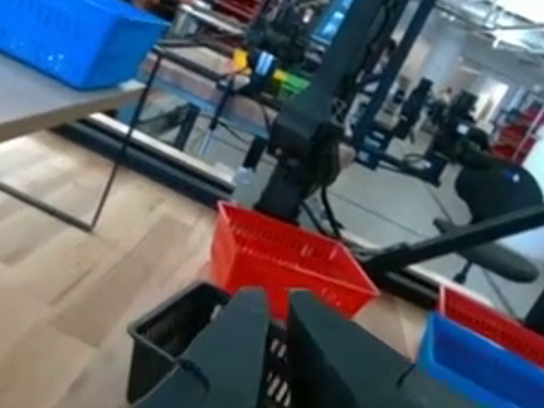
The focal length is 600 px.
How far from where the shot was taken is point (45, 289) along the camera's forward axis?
434 millimetres

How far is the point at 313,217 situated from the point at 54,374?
0.449 m

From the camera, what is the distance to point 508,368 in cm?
57.7

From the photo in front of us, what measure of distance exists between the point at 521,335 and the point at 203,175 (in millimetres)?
435

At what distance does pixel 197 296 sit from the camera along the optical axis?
43.3 cm

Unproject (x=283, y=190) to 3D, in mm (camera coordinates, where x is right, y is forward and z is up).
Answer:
(13, 754, 17)

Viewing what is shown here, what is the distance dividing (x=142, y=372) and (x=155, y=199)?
37.8 centimetres

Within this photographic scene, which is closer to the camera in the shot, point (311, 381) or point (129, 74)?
point (311, 381)

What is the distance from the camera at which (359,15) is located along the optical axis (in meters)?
0.676

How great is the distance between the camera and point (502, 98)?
3635 millimetres

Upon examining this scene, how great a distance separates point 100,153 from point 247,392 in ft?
2.398

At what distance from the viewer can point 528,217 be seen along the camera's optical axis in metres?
0.750

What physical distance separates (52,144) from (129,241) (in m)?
0.225

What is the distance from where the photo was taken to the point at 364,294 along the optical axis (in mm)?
576

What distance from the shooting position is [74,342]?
1.291 feet

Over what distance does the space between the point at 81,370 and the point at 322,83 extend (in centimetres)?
44.8

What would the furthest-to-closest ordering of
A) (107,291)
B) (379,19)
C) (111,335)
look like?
1. (379,19)
2. (107,291)
3. (111,335)

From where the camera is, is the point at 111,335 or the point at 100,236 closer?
the point at 111,335

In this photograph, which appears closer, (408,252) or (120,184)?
(120,184)

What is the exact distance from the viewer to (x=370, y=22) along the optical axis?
26.44 inches

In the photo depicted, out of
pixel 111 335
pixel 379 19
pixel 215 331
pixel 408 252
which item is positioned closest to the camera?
pixel 215 331

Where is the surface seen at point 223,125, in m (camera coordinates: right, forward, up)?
(-0.160, 1.913, 0.250)

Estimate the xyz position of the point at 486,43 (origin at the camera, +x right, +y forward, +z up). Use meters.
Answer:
(1.260, 3.624, 0.951)
